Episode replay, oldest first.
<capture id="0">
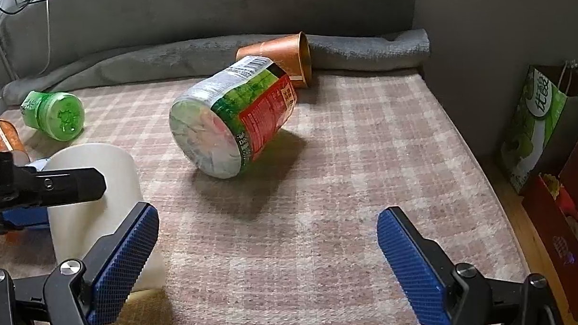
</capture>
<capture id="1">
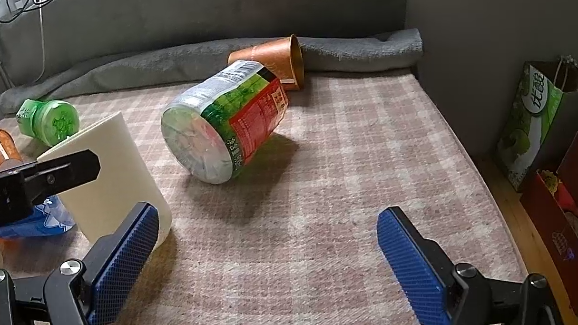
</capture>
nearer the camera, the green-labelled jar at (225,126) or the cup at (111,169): cup
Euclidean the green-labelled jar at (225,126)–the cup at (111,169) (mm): 87
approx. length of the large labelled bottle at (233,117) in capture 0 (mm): 117
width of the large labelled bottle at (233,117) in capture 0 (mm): 74
